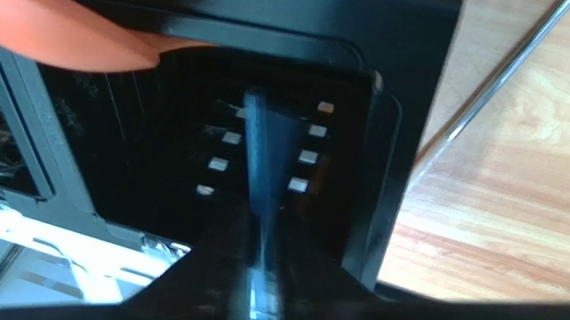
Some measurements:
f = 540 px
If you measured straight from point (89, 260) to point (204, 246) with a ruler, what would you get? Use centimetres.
~10.1 cm.
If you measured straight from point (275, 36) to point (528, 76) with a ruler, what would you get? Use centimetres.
~17.6 cm.
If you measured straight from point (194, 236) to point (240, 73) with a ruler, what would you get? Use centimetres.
~7.7 cm.
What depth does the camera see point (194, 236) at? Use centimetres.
~16.1 cm.
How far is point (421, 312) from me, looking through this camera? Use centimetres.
~3.4 cm.
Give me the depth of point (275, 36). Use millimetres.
~94 mm.
